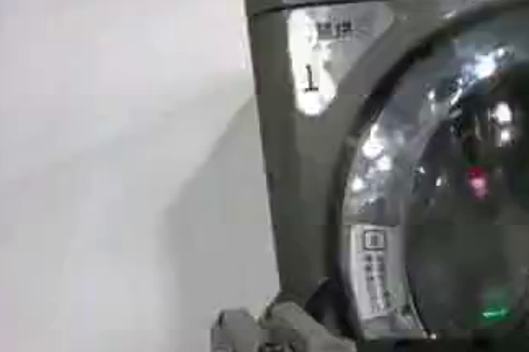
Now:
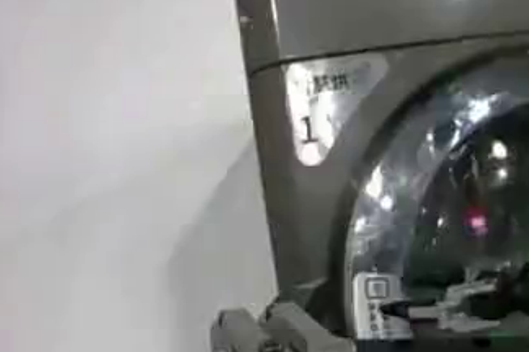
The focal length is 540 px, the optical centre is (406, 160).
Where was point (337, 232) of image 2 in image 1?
[335, 183]
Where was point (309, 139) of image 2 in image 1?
[310, 87]
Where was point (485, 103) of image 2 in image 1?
[491, 59]
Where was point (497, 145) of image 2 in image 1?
[500, 104]
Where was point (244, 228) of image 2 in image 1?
[241, 184]
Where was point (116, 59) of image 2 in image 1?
[115, 7]
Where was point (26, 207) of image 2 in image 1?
[23, 154]
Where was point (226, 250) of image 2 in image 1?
[223, 204]
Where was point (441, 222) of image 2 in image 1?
[440, 182]
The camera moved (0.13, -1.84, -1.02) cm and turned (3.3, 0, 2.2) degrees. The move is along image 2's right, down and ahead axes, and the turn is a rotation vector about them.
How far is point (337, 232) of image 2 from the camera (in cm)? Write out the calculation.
Same point in image 1: (335, 183)
Lens distortion: small
With the camera's turn undone = (335, 183) rotated by (-3.3, 0, -2.2) degrees = (336, 217)
Parallax in y = 217 - 232 = -15 px
Pixels from centre = 217 - 160 = 57 px
Depth = (focal length · move down - pixels from centre · move ahead) / parallax = (540 · (-1.84) - 57 · (-1.02)) / (-15) = (-993.6 - (-58.14)) / (-15) = -935.46 / (-15) = 62.4 cm
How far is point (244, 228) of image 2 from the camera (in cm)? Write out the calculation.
Same point in image 1: (241, 184)
Lens distortion: small
With the camera's turn undone = (241, 184) rotated by (-3.3, 0, -2.2) degrees = (242, 222)
Parallax in y = 222 - 228 = -6 px, too small to triangulate
Depth by eye ≈ 127.9 cm
